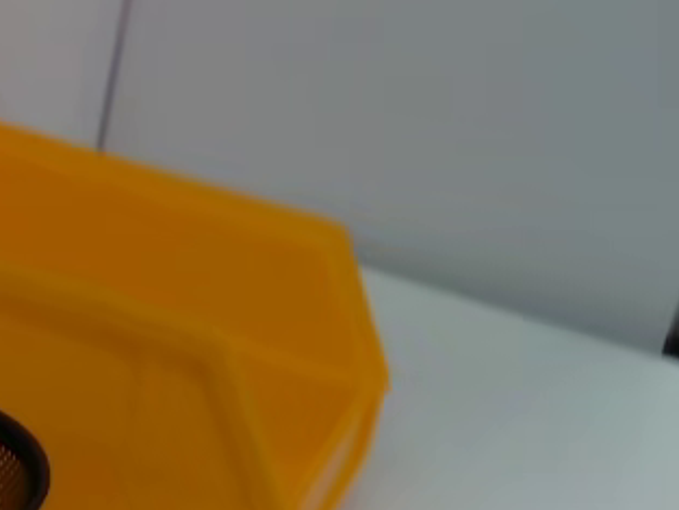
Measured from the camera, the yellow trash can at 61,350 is 42.5 centimetres away.
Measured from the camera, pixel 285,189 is 86.8 centimetres away.
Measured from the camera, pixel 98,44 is 84.2 centimetres away.
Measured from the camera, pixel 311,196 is 86.5 centimetres away.
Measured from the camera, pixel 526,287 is 85.1 centimetres away.
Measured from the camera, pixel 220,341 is 40.4 centimetres away.
